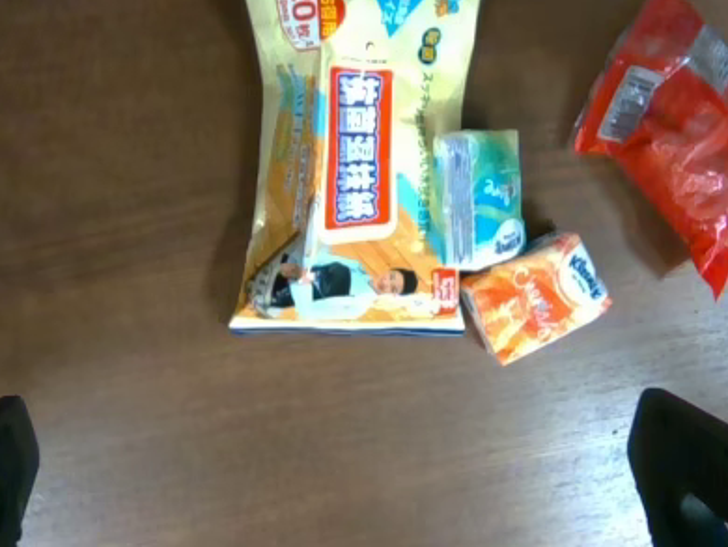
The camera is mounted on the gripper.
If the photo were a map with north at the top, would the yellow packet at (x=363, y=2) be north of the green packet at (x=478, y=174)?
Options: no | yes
yes

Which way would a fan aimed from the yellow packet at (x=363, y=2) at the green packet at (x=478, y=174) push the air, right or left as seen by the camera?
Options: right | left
right

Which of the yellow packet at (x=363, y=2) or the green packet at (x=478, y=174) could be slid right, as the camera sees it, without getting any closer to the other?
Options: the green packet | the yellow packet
the green packet

